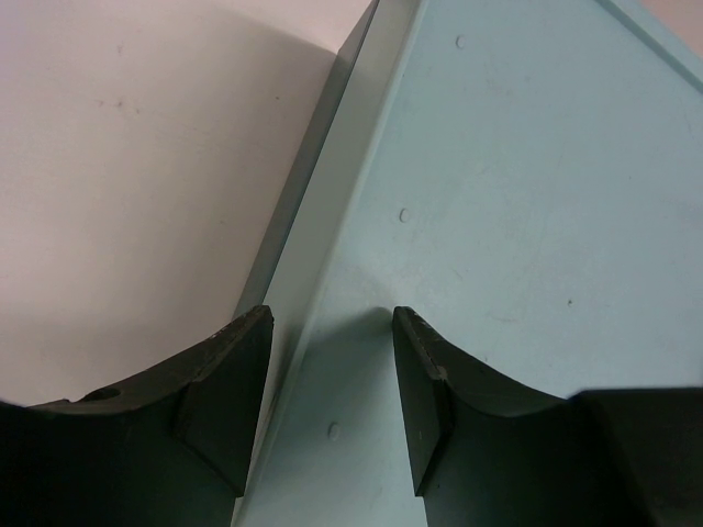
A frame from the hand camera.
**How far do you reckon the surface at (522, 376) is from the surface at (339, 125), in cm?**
12.5

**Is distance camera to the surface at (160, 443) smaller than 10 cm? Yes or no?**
Yes.

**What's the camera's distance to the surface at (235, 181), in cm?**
29.5

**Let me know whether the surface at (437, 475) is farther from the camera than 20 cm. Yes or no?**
No.

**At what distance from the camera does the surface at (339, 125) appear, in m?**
0.174

